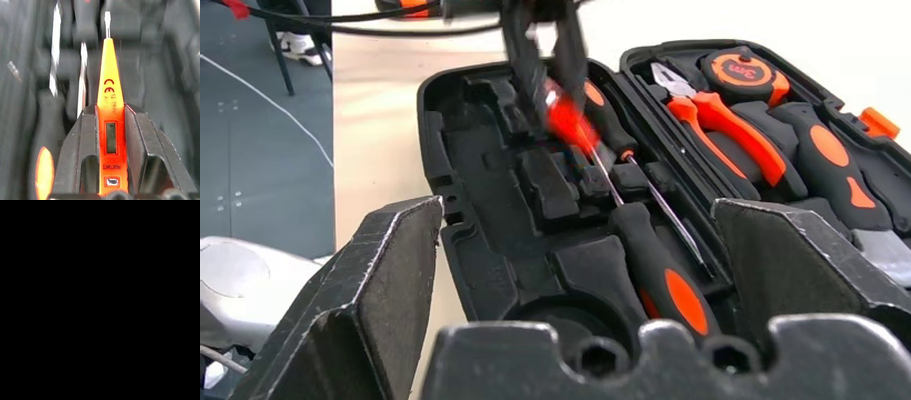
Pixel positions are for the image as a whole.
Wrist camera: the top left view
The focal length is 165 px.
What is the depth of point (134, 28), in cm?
13.6
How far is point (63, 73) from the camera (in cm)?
12.0
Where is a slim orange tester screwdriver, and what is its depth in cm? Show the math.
Position in the image: (107, 75)
Edges: (96, 103), (123, 102)
Size in pixels = sqrt((123 - 96)^2 + (103 - 102)^2) = 27 px
Physical size: about 1.5 cm
Distance from the camera = focal length * physical size / size in pixels = 165 * 1.5 / 27 = 9.2 cm
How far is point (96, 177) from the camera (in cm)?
6.3
